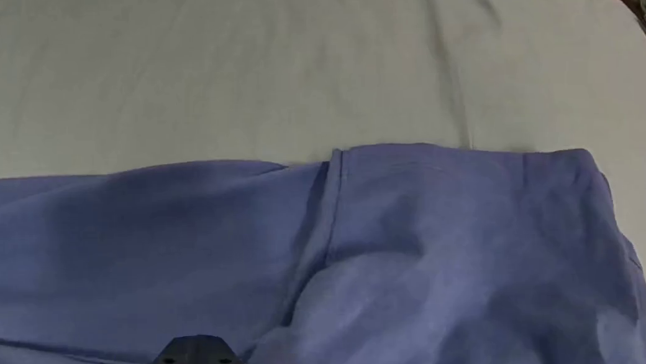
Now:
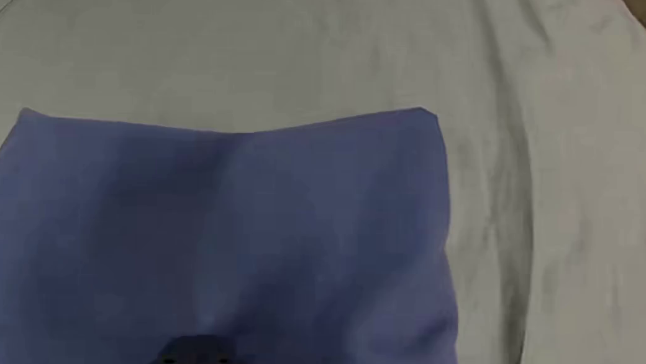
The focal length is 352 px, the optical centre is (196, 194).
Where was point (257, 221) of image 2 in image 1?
[219, 217]
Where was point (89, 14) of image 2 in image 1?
[57, 37]
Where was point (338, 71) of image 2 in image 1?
[286, 72]
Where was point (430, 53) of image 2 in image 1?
[375, 44]
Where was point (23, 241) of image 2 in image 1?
[20, 256]
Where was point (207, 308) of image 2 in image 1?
[183, 296]
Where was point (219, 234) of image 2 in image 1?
[188, 231]
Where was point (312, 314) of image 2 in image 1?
[274, 292]
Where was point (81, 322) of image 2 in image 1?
[78, 320]
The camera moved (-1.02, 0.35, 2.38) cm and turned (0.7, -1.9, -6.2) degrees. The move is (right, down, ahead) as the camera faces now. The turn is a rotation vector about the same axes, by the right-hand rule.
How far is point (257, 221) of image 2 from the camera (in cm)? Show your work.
Match in image 1: (219, 217)
Lens distortion: small
Without the rotation = (219, 217) rotated by (-0.7, 1.9, 6.2) degrees = (228, 224)
Disparity in x = 228 - 257 = -29 px
Pixels from centre = 228 - 196 = 32 px
Depth = (focal length · move right - pixels from centre · move ahead) / disparity = (352 · (-1.02) - 32 · 2.38) / (-29) = (-359.04 - 76.16) / (-29) = -435.2 / (-29) = 15.0 cm
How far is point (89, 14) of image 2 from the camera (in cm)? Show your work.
Match in image 1: (57, 37)
Lens distortion: too large to triangulate
Depth ≈ 28.4 cm
